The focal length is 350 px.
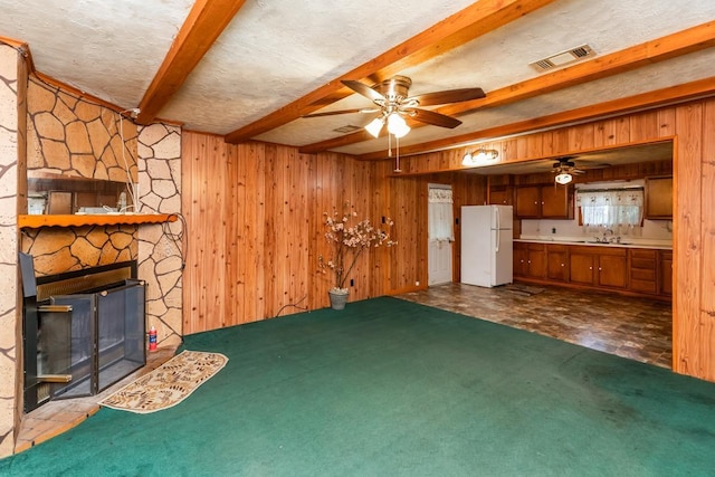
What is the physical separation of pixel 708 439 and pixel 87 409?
424cm

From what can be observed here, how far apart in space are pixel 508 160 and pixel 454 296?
109 inches

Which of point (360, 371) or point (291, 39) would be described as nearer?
point (291, 39)

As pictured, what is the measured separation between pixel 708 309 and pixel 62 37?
527cm

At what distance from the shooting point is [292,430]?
2.38 m

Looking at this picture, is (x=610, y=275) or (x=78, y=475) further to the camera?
(x=610, y=275)

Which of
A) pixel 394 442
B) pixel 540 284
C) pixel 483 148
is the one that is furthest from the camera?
pixel 540 284

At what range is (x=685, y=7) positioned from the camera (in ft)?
5.95

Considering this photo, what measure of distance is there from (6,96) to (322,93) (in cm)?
200

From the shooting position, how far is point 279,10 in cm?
183

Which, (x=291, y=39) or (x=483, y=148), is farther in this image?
(x=483, y=148)

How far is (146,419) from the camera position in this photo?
2.49 meters

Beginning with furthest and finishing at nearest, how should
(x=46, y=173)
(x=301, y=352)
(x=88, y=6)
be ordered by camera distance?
1. (x=301, y=352)
2. (x=46, y=173)
3. (x=88, y=6)

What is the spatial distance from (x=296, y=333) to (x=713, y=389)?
3983mm

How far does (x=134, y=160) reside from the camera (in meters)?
3.73

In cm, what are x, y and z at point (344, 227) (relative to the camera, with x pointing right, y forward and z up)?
(-21, 580, 18)

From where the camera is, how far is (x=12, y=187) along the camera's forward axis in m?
2.19

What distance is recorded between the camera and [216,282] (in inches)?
179

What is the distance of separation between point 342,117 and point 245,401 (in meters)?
2.80

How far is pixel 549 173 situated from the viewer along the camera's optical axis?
756cm

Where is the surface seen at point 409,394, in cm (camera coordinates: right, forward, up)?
(42, 287, -127)

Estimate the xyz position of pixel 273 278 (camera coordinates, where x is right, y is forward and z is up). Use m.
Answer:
(-1.21, 5.09, -0.58)

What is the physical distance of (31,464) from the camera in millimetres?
2035
